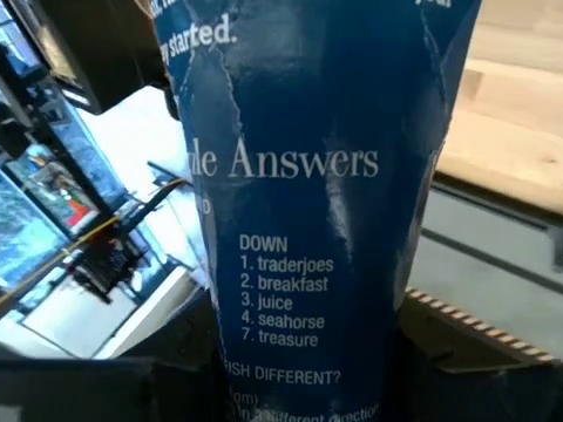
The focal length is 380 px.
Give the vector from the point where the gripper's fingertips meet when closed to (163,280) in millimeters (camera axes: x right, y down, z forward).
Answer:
(-1409, 810, 4307)

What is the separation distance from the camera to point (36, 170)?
2.076 meters

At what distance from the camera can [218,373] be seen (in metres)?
0.063

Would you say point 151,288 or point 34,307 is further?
point 151,288

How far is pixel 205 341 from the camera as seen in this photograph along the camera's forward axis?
2.49 inches

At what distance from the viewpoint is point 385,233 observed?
0.062 metres

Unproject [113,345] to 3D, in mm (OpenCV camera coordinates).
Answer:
(-1807, 1441, 3919)

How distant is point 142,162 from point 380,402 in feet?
11.405

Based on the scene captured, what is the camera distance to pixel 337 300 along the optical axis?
0.062 m

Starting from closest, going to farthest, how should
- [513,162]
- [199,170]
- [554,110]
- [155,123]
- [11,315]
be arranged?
[199,170], [554,110], [513,162], [155,123], [11,315]

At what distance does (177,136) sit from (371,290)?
2681 mm

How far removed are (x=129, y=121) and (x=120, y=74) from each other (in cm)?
243.5

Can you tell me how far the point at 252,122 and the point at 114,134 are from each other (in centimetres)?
351.8

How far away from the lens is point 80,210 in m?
2.335

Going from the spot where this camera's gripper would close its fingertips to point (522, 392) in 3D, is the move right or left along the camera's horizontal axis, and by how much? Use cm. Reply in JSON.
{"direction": "right", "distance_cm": 2.3}

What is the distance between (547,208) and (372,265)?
19.27 inches

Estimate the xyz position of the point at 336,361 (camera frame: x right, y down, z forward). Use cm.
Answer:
(0.9, 2.6, 6.5)

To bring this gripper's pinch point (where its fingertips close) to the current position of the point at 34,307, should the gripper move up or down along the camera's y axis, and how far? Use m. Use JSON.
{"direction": "down", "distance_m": 0.867}

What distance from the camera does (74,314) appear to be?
3599 millimetres

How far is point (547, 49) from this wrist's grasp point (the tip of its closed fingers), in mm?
374

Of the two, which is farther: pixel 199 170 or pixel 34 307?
pixel 34 307

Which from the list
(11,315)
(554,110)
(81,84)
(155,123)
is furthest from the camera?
(11,315)

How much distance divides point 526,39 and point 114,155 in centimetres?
370.7

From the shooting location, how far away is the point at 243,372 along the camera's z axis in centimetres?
6.6

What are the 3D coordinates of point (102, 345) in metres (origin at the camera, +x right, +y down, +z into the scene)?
(-1.919, 1.440, 3.906)

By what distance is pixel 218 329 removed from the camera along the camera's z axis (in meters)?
0.065

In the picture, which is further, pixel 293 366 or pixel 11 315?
pixel 11 315
